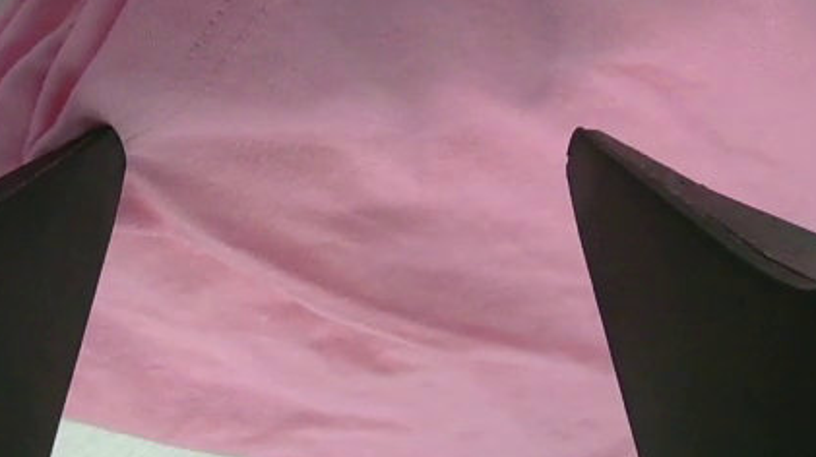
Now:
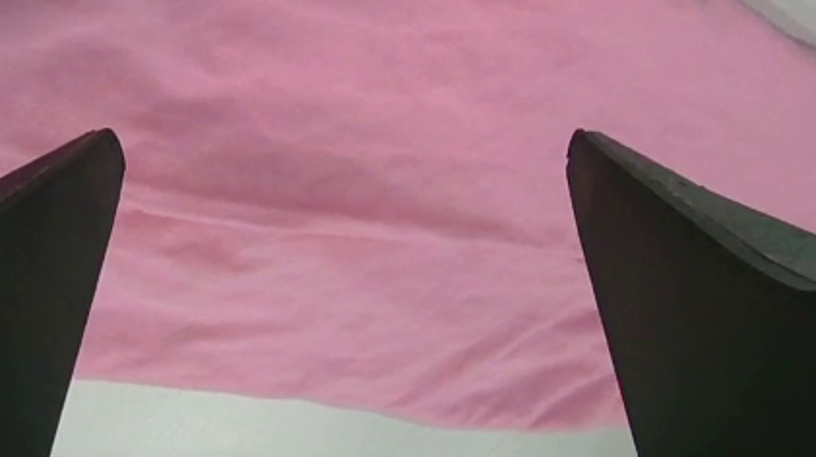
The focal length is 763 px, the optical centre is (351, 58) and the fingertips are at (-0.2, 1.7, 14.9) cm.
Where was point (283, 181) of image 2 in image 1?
[458, 299]
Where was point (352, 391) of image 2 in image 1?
out of view
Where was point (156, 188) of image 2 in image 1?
[331, 293]
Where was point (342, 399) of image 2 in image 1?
out of view
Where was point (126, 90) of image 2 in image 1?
[329, 187]
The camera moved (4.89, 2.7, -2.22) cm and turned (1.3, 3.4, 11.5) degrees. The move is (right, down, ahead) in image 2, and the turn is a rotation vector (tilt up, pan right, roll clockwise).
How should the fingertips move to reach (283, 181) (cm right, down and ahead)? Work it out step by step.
Match in image 1: (458, 299)
Lens distortion: small
Corrected for the turn = (458, 299) rotated by (-1.3, -3.4, -11.5) degrees = (460, 294)
Parallax in x = 460 - 283 = 177 px
Pixels from centre = 460 - 351 = 109 px
Depth = (focal length · move right - pixels from centre · move ahead) / parallax = (763 · 4.89 - 109 · (-2.22)) / 177 = (3731.07 - (-241.98)) / 177 = 3973.05 / 177 = 22.4 cm
Right of the camera = (x - centre x) · depth / focal length = (283 - 351) · 22.4 / 763 = -2.0 cm
Down from the camera = (y - centre y) · depth / focal length = (181 - 58) · 22.4 / 763 = 3.6 cm
From the fingertips = (right, down, depth) - fingertips = (-2.0, 3.6, 22.4) - (-0.2, 1.7, 14.9) = (-1.8, 1.9, 7.5) cm
Would the fingertips close on that exact spot? no
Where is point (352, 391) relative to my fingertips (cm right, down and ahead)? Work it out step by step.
Match in image 1: out of view, so can't triangulate
Estimated depth ≈ 30.1 cm
Right of the camera = (x - centre x) · depth / focal length = (352 - 351) · 30.1 / 763 = 0.0 cm
Down from the camera = (y - centre y) · depth / focal length = (391 - 58) · 30.1 / 763 = 13.1 cm
From the fingertips = (right, down, depth) - fingertips = (0.0, 13.1, 30.1) - (-0.2, 1.7, 14.9) = (0.2, 11.4, 15.2) cm
Would the fingertips close on that exact spot? no
